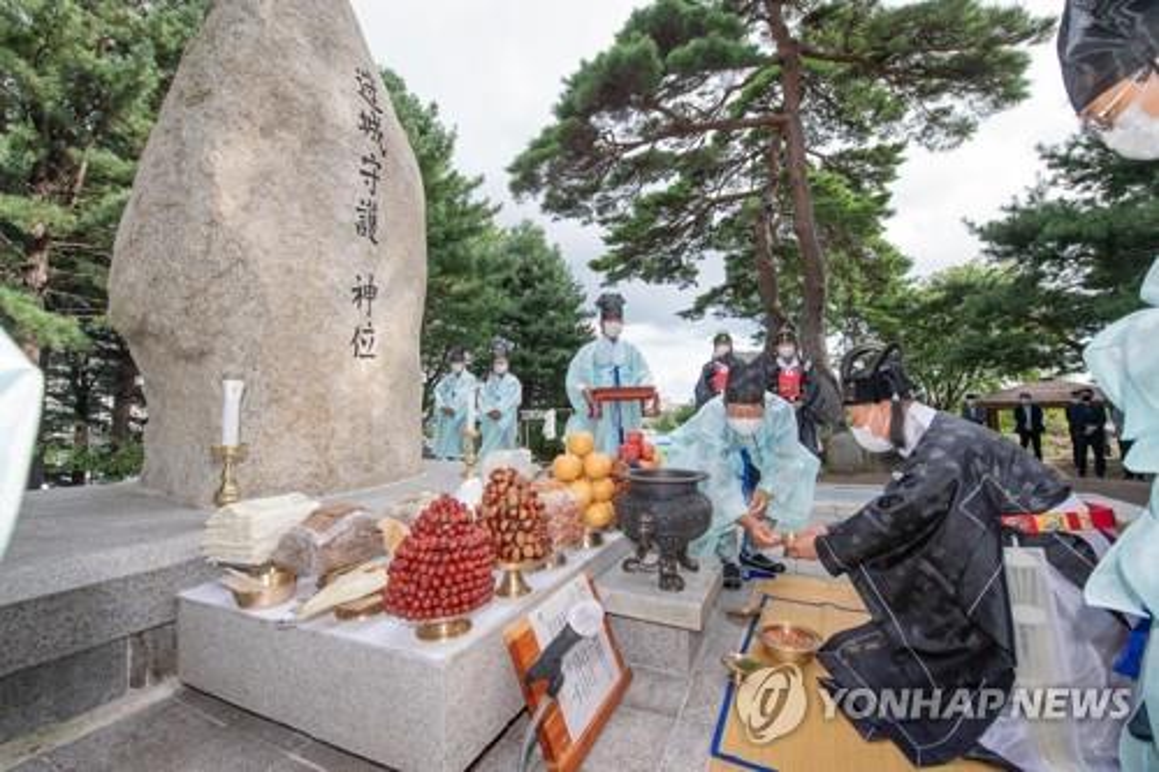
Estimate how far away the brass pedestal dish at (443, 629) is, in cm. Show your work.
Opposite edges: (415, 633), (472, 624)
Actual span ≈ 24.9 cm
Apparent span = √((472 − 415)² + (633 − 624)²) = 58 px
Focal length ≈ 510 px
Distance = focal length × actual span ÷ apparent span = 510 × 24.9 ÷ 58 = 218.9 cm
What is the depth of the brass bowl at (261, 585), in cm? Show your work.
Opposite edges: (228, 587), (296, 580)
Actual span ≈ 35.1 cm
Apparent span = √((296 − 228)² + (587 − 580)²) = 68 px
Distance = focal length × actual span ÷ apparent span = 510 × 35.1 ÷ 68 = 263.2 cm
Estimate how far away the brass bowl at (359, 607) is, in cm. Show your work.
Opposite edges: (335, 616), (384, 600)
Actual span ≈ 24.1 cm
Apparent span = √((384 − 335)² + (616 − 600)²) = 52 px
Distance = focal length × actual span ÷ apparent span = 510 × 24.1 ÷ 52 = 236.4 cm
